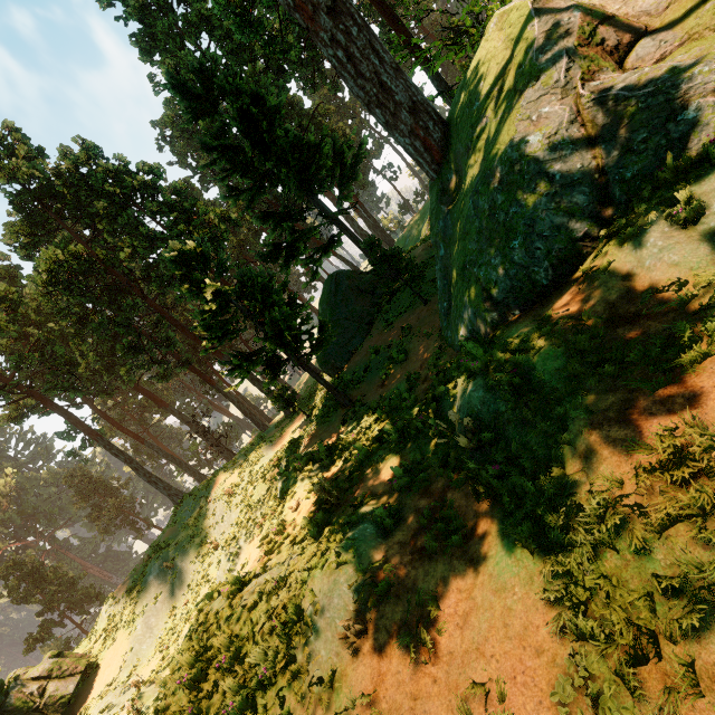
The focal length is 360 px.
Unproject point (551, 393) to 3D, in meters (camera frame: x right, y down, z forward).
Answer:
(2.73, 0.51, 5.04)

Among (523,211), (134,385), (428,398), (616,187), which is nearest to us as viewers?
(616,187)

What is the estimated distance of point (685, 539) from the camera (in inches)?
114

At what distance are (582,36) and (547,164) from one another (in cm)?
254

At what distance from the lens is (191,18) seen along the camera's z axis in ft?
111

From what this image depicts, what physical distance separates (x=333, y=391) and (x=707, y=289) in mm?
11680

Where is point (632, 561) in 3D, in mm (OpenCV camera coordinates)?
(2413, 1787, 3133)

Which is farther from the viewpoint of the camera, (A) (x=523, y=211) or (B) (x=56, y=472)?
(B) (x=56, y=472)

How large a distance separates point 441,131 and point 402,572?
12669 millimetres

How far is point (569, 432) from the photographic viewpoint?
430 cm

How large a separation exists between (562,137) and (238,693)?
36.7 ft

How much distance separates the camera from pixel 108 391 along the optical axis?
3869 centimetres

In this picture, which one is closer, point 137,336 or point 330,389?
point 330,389

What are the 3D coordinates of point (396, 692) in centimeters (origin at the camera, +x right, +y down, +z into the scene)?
(48, 415, 444)

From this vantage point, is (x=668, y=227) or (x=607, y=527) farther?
(x=668, y=227)

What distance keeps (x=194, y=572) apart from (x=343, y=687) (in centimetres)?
2113

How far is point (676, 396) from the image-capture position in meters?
3.56

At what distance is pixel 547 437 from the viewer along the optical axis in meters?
4.65

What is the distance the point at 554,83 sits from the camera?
6758 millimetres

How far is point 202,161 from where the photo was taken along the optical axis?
51.8 m

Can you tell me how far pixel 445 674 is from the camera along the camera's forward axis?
13.4 feet

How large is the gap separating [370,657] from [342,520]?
2969 mm

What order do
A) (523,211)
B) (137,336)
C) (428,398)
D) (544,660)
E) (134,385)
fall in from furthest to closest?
(134,385), (137,336), (428,398), (523,211), (544,660)
